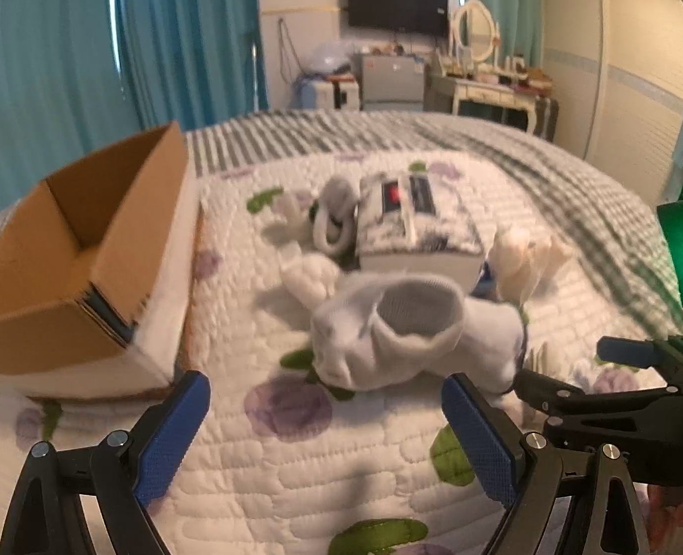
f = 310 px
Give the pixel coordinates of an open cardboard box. (72, 266)
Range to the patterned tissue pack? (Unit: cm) 19.1
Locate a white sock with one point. (405, 335)
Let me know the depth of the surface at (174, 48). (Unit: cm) 136.6
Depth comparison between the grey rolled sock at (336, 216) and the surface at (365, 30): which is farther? surface at (365, 30)
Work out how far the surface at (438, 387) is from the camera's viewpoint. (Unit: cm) 17.1
